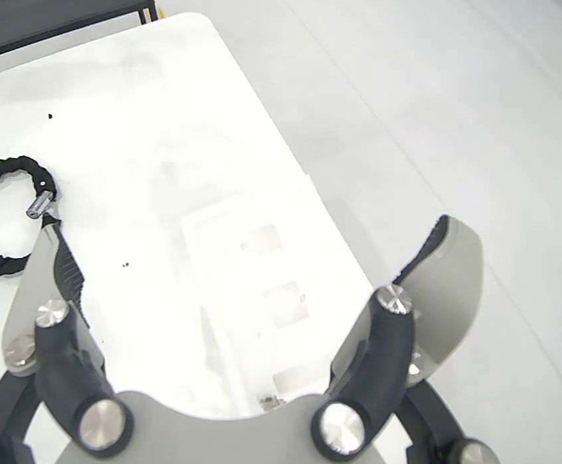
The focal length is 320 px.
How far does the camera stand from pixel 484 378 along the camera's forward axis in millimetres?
1039

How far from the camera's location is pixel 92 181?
473 mm

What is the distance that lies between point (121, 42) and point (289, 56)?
980mm

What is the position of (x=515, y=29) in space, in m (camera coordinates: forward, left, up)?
(1.624, -1.196, 1.018)

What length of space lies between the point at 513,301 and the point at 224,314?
3.646 ft

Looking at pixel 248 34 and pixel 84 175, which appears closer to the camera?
pixel 84 175

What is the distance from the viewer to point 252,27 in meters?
1.42

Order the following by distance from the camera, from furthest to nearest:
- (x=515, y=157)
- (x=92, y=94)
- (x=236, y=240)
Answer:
1. (x=515, y=157)
2. (x=92, y=94)
3. (x=236, y=240)

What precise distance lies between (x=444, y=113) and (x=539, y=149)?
0.41 metres

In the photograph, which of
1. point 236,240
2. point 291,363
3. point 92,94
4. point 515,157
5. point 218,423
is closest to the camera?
point 218,423

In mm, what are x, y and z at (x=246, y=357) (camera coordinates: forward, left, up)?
(397, 44, -153)

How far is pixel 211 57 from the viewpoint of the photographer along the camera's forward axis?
22.75 inches

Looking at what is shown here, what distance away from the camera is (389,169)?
1.25 meters

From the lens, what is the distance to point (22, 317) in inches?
3.22

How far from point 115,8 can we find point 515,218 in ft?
5.03

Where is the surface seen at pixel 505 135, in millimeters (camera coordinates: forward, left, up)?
(1376, -921, 393)

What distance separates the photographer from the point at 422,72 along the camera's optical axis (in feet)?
4.74

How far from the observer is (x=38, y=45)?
1188mm

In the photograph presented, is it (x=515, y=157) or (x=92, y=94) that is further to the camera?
(x=515, y=157)

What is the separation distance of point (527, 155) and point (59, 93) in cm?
163.1

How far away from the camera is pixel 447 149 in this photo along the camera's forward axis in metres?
1.32

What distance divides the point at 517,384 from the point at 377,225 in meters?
0.63
